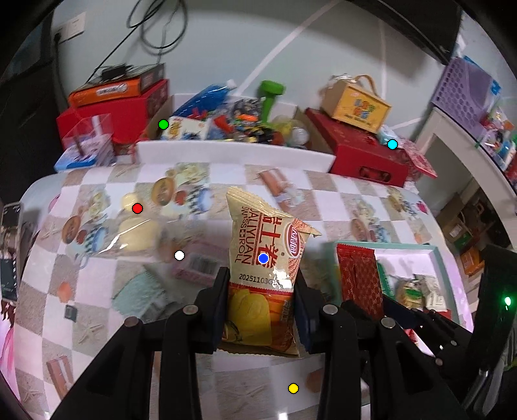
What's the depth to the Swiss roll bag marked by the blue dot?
9.9 centimeters

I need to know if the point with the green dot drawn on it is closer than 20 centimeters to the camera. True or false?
False

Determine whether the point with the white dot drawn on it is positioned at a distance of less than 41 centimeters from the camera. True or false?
True

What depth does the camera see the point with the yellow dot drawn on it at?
16.1 centimeters

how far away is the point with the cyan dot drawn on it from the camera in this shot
52.9 centimeters

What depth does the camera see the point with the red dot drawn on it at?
22.3 centimeters

